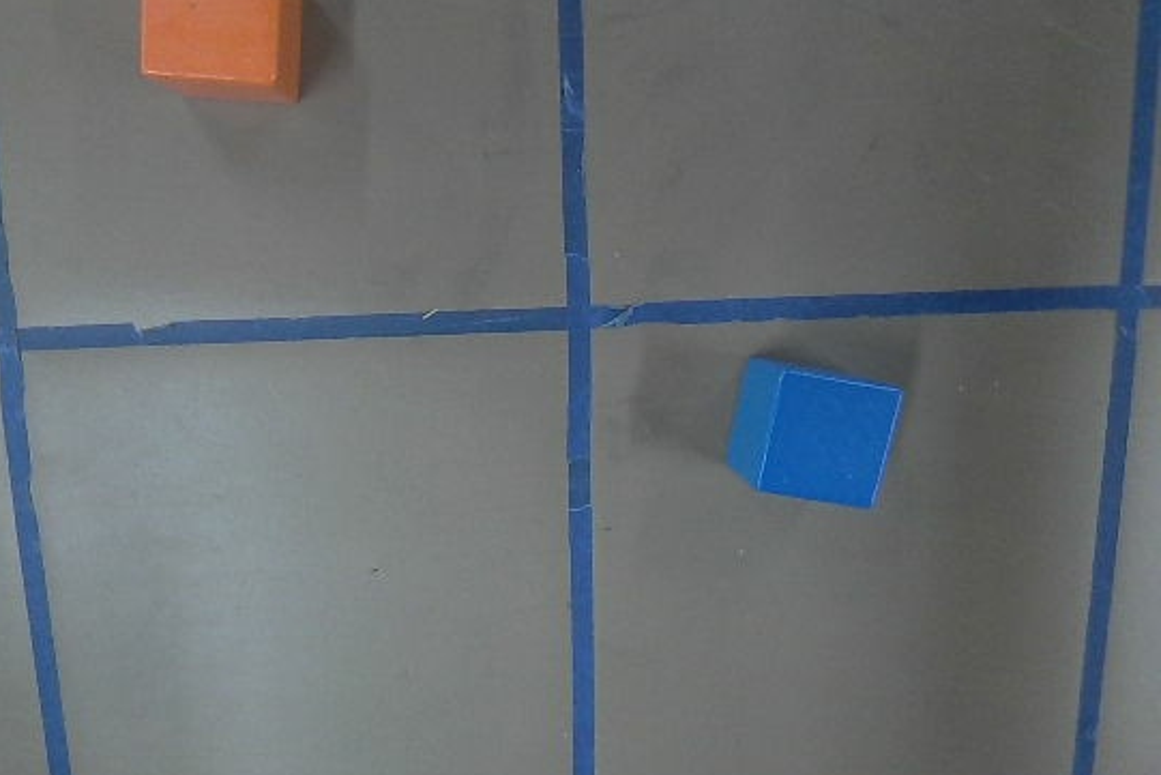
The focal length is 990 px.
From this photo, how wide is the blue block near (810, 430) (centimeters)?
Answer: About 6.5 centimeters across.
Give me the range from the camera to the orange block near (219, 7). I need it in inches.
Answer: The orange block near (219, 7) sits about 14.0 inches away.
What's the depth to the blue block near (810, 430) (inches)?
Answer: I'd estimate 15.2 inches.
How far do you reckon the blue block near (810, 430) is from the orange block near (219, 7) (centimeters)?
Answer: Approximately 27.0 centimeters.
